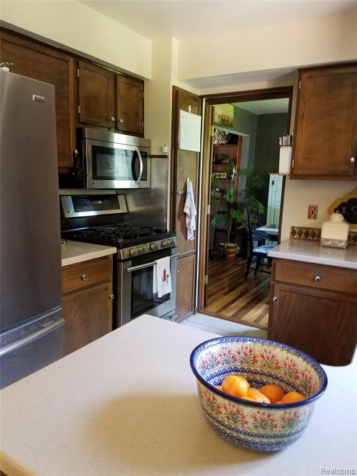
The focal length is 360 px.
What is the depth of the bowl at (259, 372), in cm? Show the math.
Endpoints: (196, 386), (327, 386)
Real size ~ 27.8 cm
Apparent size = 327 - 196 = 131 px
Depth = focal length * real size / apparent size = 360 * 27.8 / 131 = 76.4 cm
